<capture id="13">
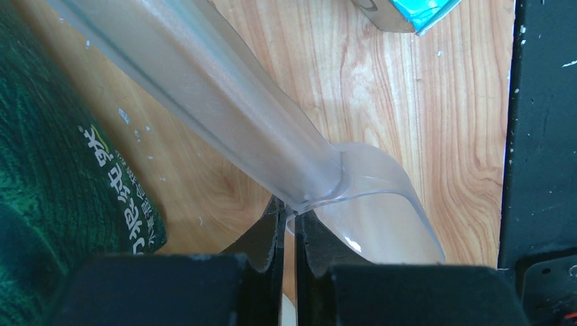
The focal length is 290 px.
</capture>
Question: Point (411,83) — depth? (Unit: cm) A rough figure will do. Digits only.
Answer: 16

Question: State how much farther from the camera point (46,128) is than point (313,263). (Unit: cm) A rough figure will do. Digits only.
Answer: 3

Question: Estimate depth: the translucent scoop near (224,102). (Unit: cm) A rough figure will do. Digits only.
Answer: 9

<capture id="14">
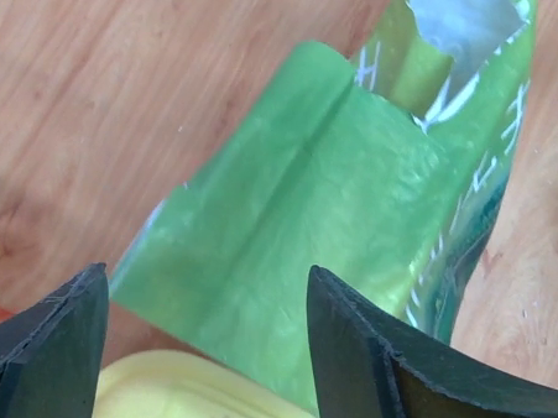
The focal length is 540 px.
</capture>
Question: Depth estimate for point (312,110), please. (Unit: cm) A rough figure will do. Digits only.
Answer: 21

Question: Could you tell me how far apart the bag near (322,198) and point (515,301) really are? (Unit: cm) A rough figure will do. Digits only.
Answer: 28

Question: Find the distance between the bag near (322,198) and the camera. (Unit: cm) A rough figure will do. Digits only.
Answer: 21

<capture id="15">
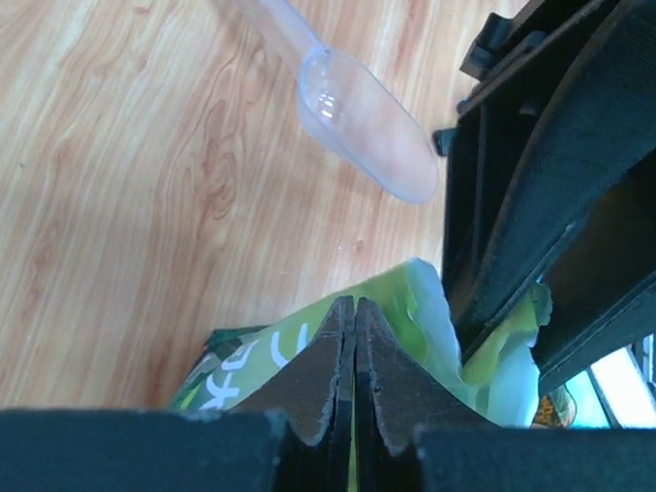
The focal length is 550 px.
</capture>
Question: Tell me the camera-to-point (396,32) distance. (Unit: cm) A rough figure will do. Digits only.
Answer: 44

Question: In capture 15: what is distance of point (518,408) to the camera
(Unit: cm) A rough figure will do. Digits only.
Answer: 14

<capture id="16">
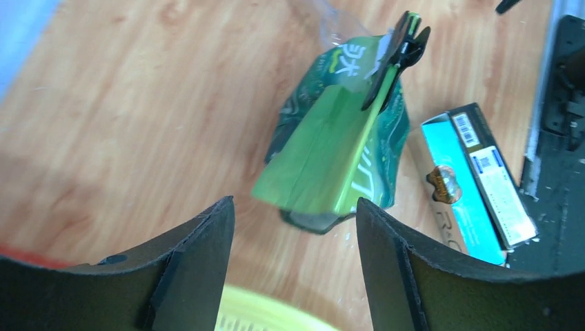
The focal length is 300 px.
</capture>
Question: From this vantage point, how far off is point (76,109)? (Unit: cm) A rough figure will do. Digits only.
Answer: 40

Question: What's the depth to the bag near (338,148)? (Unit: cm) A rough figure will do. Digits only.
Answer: 23

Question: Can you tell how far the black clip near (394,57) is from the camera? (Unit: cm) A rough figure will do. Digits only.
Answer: 22

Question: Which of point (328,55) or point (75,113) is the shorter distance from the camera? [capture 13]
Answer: point (75,113)

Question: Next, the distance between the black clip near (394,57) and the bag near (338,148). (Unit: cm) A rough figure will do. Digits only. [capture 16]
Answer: 8

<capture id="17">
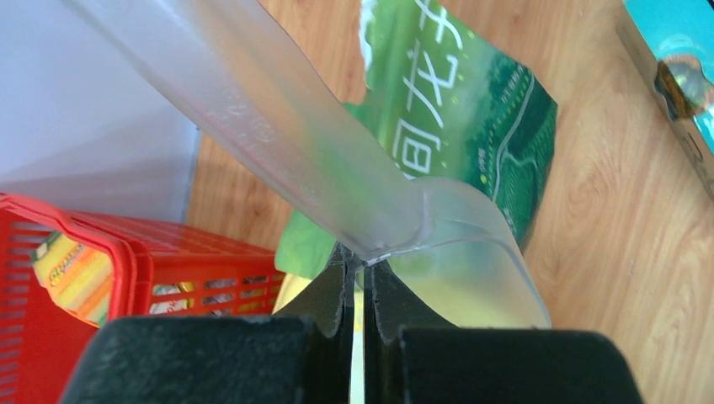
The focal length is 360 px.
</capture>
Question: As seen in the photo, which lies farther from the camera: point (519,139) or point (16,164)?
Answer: point (16,164)

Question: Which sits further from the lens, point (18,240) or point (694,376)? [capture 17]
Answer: point (18,240)

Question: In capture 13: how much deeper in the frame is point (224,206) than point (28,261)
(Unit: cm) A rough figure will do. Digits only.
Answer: 10

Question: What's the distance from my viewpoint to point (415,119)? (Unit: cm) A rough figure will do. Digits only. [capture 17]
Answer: 21

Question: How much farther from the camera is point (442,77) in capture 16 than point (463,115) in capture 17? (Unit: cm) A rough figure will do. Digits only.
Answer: 21

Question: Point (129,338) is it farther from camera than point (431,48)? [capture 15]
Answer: no

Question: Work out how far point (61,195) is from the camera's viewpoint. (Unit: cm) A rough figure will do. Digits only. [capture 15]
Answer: 32

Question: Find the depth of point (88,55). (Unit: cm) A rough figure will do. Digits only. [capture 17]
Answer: 46

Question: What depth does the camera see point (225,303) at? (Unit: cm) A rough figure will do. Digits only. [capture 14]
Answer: 19

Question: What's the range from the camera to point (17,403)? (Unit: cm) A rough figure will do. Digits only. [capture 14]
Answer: 7

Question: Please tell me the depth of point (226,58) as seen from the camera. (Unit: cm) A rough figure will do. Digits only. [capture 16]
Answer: 42

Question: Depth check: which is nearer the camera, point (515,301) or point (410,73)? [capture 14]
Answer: point (410,73)

